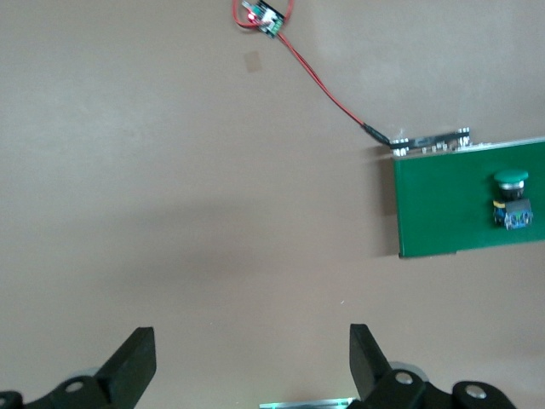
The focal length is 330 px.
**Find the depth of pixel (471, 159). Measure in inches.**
18.1

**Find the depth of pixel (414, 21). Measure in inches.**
19.1

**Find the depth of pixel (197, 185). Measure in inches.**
22.3

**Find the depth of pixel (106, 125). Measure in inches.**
21.8

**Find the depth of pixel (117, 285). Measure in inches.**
24.4

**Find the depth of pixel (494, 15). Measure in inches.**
18.8

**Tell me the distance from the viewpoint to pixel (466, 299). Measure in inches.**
22.8

